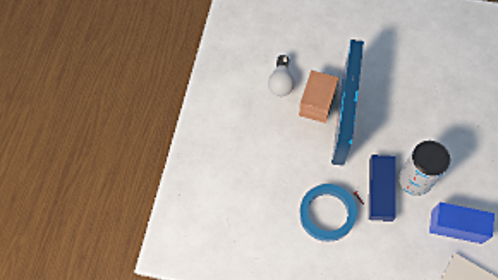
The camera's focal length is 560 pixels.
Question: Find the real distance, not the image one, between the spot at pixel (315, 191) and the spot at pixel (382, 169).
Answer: around 5 inches

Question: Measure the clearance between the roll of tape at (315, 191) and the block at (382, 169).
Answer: around 1 inch

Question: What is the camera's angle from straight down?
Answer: around 23 degrees

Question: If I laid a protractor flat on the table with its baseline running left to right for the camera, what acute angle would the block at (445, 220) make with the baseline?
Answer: around 13 degrees

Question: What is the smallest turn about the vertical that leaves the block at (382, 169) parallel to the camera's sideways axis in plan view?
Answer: around 85 degrees

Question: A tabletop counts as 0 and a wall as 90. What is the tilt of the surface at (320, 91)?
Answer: around 0 degrees

